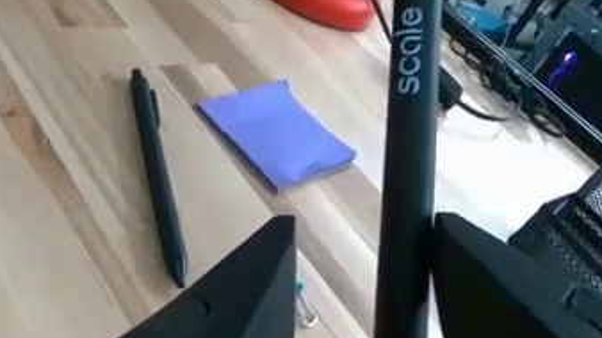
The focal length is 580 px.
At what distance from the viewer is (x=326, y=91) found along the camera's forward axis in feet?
1.41

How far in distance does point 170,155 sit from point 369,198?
0.12m

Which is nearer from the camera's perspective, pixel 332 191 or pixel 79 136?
pixel 79 136

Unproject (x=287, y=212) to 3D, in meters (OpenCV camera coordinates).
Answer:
(-0.007, 0.023, 0.311)

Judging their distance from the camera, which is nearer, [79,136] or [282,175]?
[79,136]

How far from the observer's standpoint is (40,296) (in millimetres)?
215

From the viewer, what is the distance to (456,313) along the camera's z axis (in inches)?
3.58

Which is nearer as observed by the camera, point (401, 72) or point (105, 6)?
point (401, 72)

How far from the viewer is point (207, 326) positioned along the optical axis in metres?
0.07

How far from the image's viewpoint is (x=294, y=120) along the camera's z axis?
373 mm

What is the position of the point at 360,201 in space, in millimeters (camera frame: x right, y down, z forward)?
(36, 19, 347)

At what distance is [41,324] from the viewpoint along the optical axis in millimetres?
208

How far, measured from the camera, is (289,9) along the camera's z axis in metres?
0.51

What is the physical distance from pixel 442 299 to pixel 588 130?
1.854ft

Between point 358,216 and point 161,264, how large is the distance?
0.13 metres

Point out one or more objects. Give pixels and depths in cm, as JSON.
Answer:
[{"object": "thin black pen", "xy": [405, 121], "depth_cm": 10.5}]

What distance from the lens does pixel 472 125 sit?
1.659 feet

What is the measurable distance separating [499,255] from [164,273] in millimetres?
186
